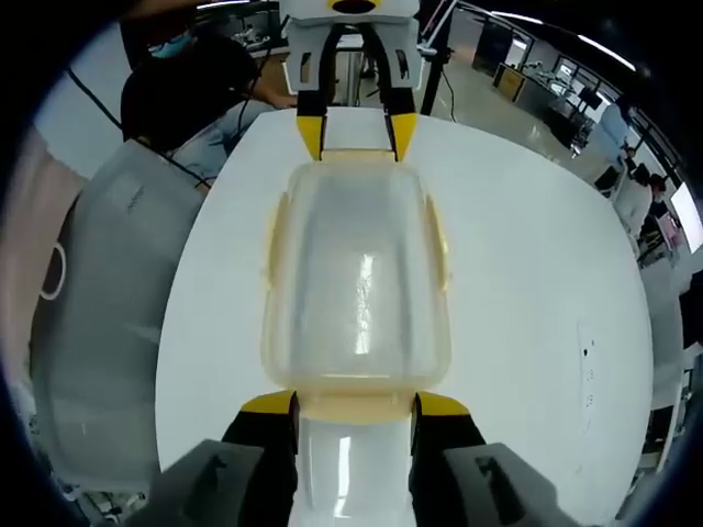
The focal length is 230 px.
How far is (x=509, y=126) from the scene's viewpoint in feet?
5.780

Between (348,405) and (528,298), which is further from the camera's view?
(528,298)

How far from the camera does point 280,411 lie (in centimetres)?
8.4

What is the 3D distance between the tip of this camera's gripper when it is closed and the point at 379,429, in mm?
96

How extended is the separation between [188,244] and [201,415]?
212mm

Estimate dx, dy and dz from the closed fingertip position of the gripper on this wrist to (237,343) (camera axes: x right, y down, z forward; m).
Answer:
(-0.126, 0.005, 0.078)

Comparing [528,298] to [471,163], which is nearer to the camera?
[528,298]

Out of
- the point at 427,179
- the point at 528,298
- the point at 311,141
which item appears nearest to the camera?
the point at 311,141

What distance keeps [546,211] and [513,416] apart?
35.7 centimetres

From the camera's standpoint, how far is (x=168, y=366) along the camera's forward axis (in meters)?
0.188

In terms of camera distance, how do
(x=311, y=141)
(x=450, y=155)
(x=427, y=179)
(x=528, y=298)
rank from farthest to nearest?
(x=450, y=155) → (x=427, y=179) → (x=528, y=298) → (x=311, y=141)

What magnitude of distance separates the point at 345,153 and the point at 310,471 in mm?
284

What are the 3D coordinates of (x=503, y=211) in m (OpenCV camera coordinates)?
(0.231, -0.109, 0.291)

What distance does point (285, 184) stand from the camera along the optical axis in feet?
0.948

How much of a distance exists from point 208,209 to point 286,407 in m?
0.301

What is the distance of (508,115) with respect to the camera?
6.270 ft

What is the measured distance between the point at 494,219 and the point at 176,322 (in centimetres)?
43.7

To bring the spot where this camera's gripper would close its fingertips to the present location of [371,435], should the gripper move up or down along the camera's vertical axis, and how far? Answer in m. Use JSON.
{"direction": "down", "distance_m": 0.084}

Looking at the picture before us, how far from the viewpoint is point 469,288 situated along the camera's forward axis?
238 millimetres

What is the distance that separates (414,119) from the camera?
0.149 metres

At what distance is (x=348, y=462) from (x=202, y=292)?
0.769 feet

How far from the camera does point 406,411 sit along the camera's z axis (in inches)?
4.17

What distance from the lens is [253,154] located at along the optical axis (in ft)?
1.054

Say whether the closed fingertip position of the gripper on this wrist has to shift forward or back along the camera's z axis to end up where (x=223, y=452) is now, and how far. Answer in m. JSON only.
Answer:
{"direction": "back", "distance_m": 0.080}

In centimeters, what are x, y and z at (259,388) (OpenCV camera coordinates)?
(-8.8, 10.0, 19.1)

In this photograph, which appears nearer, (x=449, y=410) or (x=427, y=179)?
(x=449, y=410)

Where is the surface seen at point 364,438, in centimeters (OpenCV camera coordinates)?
(1.0, 14.2, 17.7)
